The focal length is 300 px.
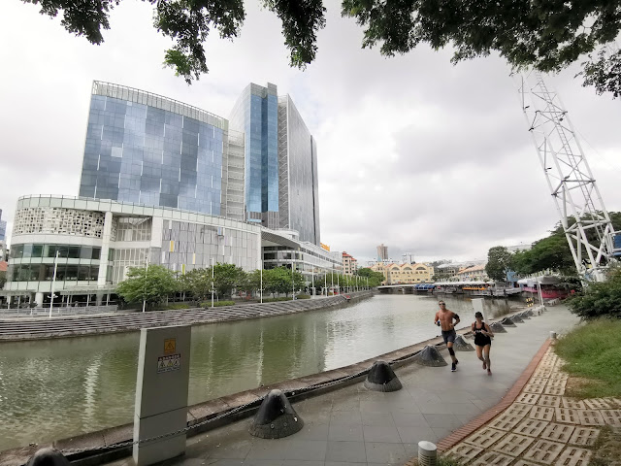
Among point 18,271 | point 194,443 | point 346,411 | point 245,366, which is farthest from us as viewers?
point 18,271

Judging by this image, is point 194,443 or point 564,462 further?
point 194,443

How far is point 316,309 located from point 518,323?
33.4 meters

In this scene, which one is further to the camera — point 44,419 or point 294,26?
point 44,419

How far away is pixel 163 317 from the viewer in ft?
101

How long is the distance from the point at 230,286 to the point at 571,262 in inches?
2000

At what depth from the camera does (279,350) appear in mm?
17297

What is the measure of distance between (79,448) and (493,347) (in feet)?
40.4

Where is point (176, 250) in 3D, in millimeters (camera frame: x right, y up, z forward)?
(-22453, -2999, 50094)

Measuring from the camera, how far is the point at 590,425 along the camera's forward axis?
14.6 ft

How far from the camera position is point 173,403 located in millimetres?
4129

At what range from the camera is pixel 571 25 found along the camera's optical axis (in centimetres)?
446

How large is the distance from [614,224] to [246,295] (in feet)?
198

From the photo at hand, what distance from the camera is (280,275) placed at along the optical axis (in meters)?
51.9

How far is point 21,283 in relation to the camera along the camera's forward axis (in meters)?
37.9

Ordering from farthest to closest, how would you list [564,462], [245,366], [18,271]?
1. [18,271]
2. [245,366]
3. [564,462]

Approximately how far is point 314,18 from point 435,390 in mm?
7548

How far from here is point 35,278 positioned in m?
38.6

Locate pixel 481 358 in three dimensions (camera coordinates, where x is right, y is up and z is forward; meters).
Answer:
(4.42, -3.24, 7.73)

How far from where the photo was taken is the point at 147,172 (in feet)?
228

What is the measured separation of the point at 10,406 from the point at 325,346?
1382 cm

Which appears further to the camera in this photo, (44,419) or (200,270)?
(200,270)

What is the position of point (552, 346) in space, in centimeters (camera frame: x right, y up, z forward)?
(879, -411, 1089)
